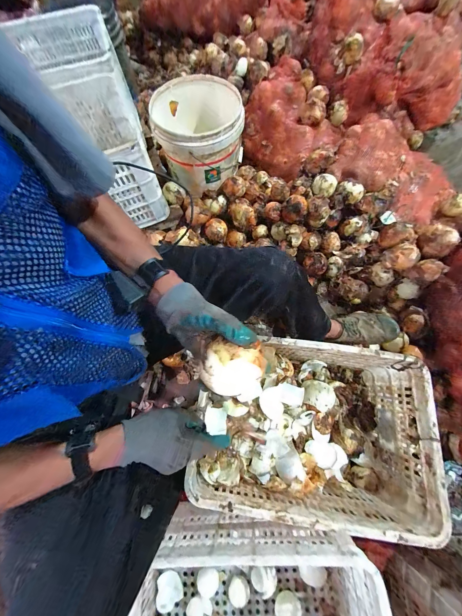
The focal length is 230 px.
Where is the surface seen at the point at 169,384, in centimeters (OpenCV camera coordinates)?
(-21.5, 26.7, 78.9)

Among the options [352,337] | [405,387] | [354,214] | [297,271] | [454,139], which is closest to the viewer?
[297,271]

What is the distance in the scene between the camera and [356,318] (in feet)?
2.434

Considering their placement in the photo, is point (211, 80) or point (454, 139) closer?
point (211, 80)

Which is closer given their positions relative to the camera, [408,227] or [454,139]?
[408,227]

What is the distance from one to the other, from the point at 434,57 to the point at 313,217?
32.21 inches

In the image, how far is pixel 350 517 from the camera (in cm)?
45.9

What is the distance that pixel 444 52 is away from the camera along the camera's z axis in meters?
0.859

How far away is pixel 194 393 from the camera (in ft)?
2.603

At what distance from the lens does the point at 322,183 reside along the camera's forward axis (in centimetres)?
79.7

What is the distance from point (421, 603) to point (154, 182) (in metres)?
1.264

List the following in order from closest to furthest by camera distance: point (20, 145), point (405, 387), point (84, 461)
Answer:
1. point (20, 145)
2. point (84, 461)
3. point (405, 387)

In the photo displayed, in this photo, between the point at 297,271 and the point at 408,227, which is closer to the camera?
the point at 297,271

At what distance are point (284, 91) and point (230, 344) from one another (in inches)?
44.09

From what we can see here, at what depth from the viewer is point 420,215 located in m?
0.806

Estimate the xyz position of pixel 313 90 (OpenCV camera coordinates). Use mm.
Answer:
(356, -933, 963)

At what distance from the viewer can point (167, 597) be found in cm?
60.9

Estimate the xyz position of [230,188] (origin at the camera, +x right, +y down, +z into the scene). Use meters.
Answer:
(-0.002, -0.455, 0.859)

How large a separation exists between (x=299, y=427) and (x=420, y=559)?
0.401 metres

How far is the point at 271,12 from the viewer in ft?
3.428

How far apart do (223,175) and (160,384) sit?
31.62 inches

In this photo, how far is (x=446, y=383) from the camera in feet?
2.274

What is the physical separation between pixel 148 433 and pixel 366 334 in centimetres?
66.6
